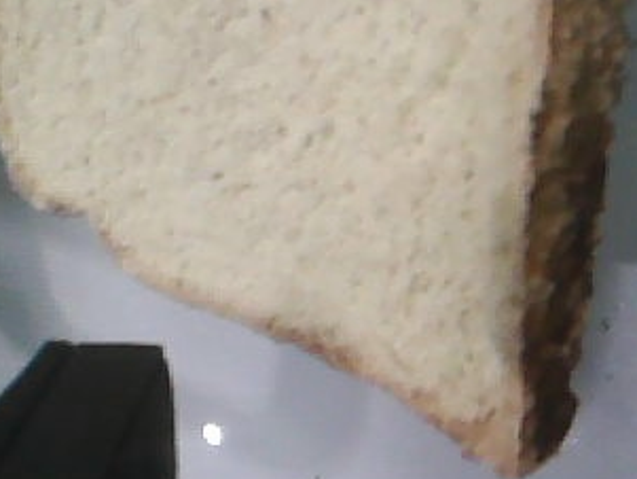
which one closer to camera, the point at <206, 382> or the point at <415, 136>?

point at <415, 136>

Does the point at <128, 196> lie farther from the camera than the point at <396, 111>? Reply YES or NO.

YES

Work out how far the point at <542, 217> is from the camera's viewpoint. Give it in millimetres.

128

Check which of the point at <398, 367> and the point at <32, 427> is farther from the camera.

point at <398, 367>

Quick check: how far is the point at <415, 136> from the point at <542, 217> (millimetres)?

23

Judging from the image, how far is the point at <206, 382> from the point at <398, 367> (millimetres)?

119

